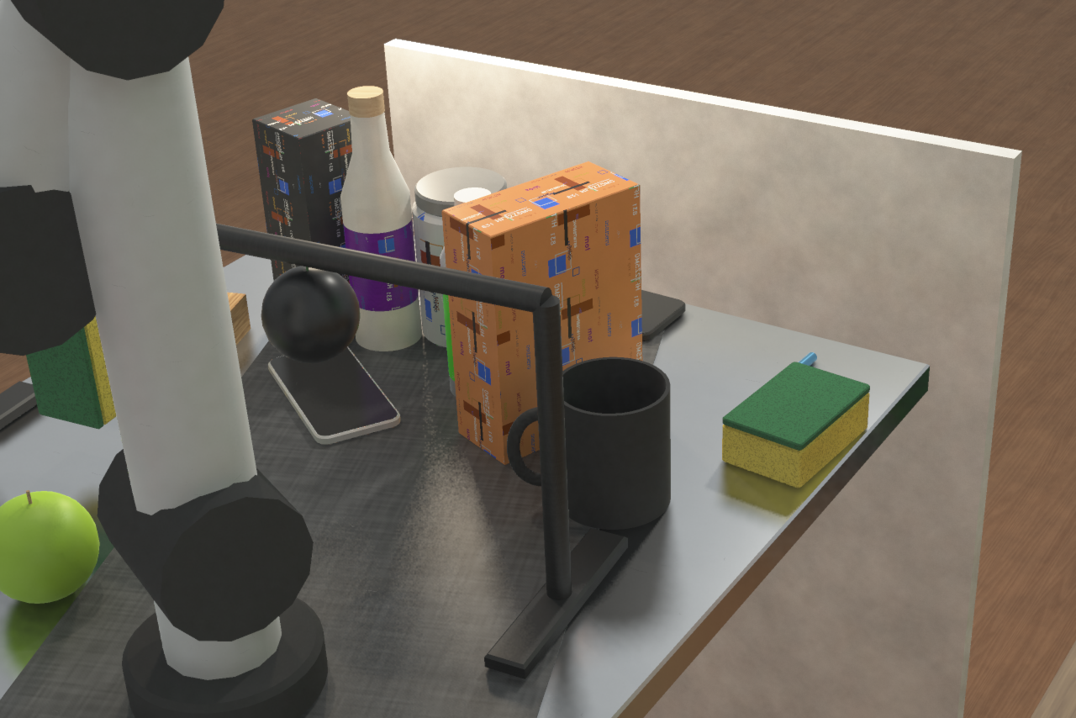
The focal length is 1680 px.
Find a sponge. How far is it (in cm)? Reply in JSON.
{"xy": [795, 424], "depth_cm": 127.9}
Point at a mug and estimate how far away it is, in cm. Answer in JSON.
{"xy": [610, 446], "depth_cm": 120.0}
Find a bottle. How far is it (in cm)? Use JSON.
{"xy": [378, 226], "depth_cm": 143.1}
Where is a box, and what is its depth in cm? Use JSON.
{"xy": [561, 252], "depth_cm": 127.0}
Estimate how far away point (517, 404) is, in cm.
130.1
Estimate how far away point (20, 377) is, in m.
3.179
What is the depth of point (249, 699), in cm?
103.5
